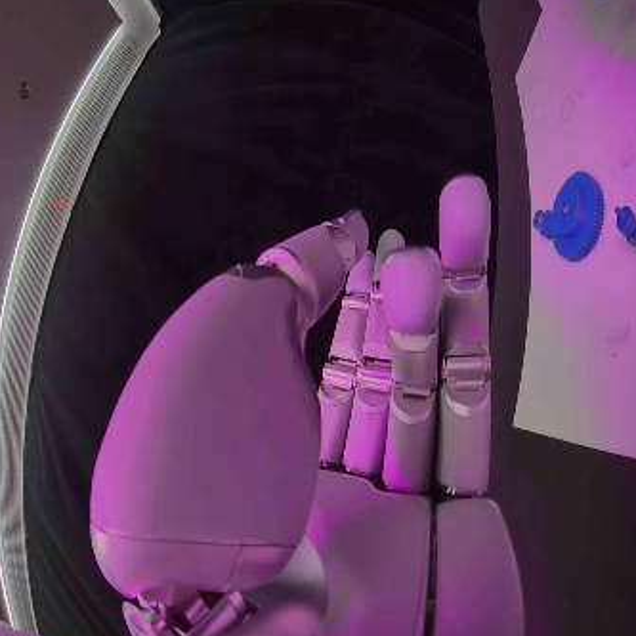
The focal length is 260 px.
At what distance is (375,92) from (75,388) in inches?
58.79

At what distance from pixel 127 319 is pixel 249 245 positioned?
512 millimetres

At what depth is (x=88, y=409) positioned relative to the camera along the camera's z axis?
745 millimetres

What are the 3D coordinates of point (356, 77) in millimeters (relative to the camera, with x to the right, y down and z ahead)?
(151, -686, 775)

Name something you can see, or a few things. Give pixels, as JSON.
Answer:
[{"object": "gear", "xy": [573, 214]}, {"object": "board", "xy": [614, 346]}]

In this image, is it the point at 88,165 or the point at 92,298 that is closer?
the point at 92,298

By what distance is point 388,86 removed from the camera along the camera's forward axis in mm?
747

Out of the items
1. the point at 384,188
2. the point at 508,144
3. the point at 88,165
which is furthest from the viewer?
the point at 88,165

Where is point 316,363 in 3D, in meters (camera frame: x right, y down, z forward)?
(-0.004, 0.088, 0.619)

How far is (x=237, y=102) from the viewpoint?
854 mm

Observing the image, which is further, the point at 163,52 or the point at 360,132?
the point at 163,52

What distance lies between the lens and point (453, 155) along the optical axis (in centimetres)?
66.9

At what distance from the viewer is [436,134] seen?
27.13 inches

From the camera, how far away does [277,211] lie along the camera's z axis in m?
0.727

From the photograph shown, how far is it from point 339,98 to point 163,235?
2.374 feet

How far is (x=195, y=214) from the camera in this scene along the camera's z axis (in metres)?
0.782

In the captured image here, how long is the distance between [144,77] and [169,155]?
835mm

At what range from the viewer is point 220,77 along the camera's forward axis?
2.997 feet
